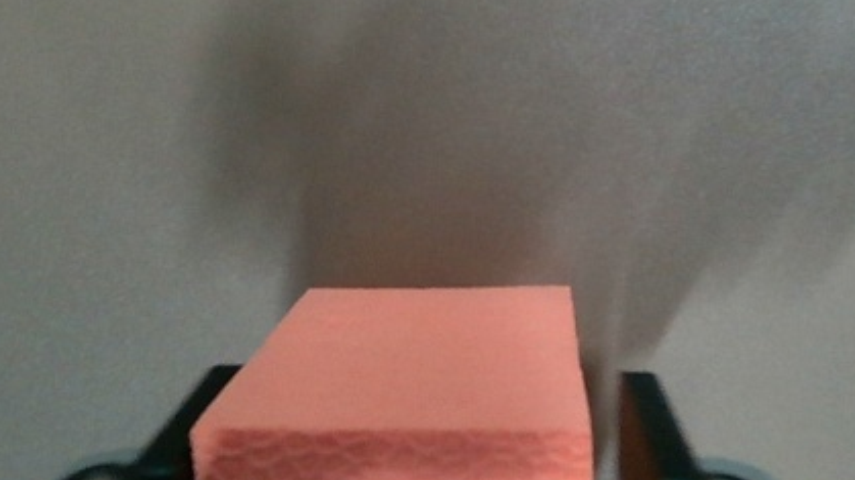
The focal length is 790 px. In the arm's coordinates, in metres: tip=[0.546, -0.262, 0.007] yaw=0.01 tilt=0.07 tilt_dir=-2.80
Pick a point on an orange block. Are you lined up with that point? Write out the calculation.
Orange block: pixel (392, 456)
Where the gripper would land: (434, 426)
Offset right in the image ≈ 0.001 m
Offset up in the image ≈ 0.020 m, after correcting for the viewing angle (in raw pixels, the point is below the landing spot)
Image right, in the arm's axes = (cos(yaw), sin(yaw)) = (cos(0.01), sin(0.01)) = (1.000, 0.010)
Image up, in the arm's axes = (-sin(yaw), cos(yaw)) = (-0.010, 1.000)
Move = offset right × image right + offset up × image up = 0.001 × (1.000, 0.010) + 0.020 × (-0.010, 1.000) = (0.001, 0.020) m
Goal = tip + move = (0.546, -0.262) + (0.001, 0.020) = (0.547, -0.242) m
Length of the move = √(0.001² + 0.020²) = 0.02002 m
Lined up (within 0.02 m)? 0.02002 ≥ 0.02, so no
